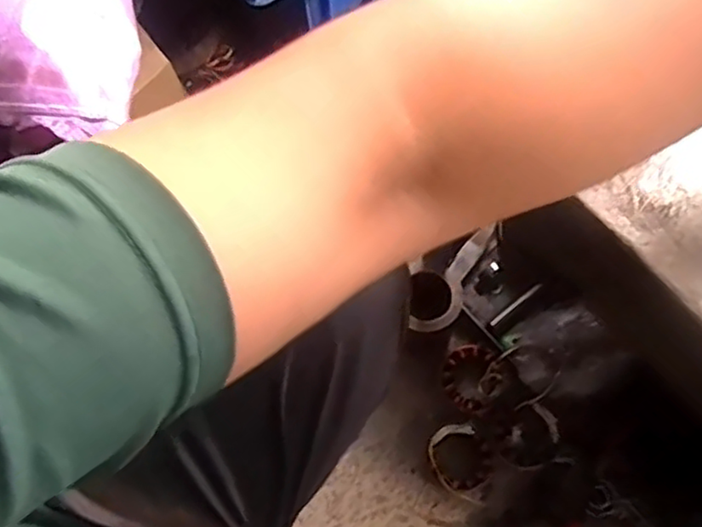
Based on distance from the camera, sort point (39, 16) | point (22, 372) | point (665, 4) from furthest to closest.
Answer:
1. point (39, 16)
2. point (665, 4)
3. point (22, 372)

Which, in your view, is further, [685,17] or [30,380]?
[685,17]

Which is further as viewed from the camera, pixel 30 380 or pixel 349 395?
pixel 349 395

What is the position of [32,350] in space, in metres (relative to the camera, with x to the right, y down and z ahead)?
(-0.084, 0.023, 0.178)

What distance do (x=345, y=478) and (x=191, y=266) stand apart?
28.02 inches

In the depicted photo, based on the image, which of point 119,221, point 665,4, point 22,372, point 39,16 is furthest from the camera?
point 39,16

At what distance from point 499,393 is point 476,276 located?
0.17 meters

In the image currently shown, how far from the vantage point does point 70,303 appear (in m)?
0.18

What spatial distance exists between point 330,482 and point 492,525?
210 mm

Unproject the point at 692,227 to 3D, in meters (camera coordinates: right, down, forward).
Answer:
(0.250, -0.025, 0.491)

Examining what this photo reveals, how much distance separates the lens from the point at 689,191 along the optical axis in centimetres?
50.1

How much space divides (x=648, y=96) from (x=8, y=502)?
25.1cm

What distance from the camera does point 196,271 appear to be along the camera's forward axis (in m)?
0.20

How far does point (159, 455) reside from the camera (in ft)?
1.43

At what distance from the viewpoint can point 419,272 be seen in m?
0.82

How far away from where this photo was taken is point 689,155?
0.51m

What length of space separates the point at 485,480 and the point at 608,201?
0.46 m

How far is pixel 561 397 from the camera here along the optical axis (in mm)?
814

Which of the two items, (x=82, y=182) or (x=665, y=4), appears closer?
(x=82, y=182)

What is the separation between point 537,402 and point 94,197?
72.5 centimetres

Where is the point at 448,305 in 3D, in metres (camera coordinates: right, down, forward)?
(0.115, 0.050, 0.792)

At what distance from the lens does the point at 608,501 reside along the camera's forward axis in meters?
0.82

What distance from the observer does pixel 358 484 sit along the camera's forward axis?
85.1 centimetres
